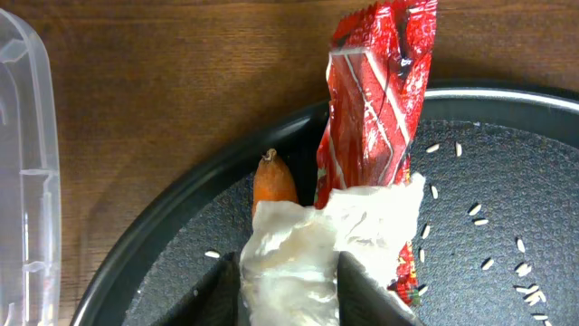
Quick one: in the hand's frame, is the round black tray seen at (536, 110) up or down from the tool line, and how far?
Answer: 0.038m up
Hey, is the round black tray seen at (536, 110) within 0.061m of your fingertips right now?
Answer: no
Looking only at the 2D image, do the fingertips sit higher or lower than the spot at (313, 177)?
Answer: lower
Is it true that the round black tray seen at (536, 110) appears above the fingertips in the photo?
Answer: yes
